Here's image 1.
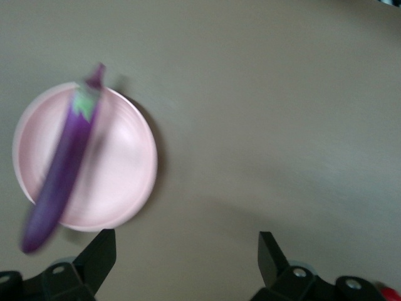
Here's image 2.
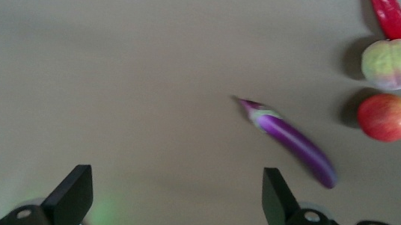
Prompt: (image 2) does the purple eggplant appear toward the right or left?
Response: right

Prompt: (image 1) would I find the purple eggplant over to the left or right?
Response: left

